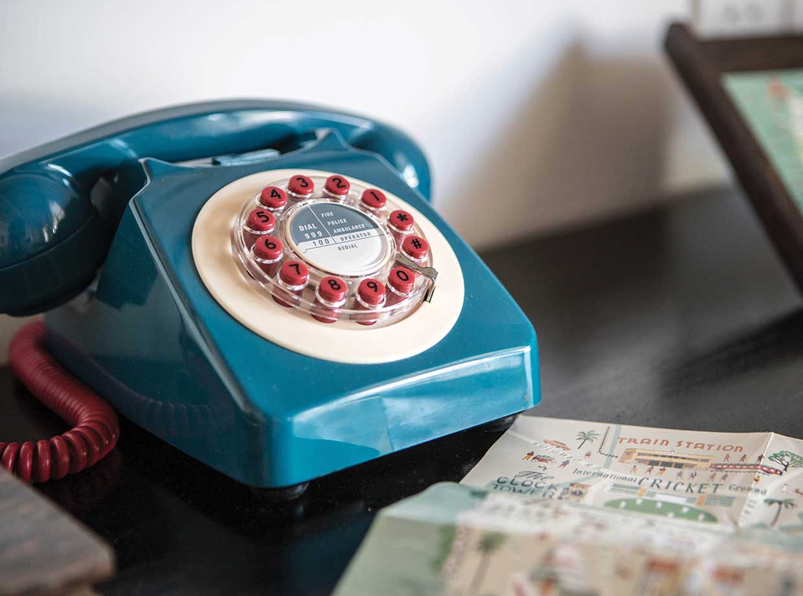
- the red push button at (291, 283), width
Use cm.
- ~0.9 centimeters
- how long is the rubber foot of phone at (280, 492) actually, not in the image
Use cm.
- ~1.7 centimeters
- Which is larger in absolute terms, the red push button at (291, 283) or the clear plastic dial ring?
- the clear plastic dial ring
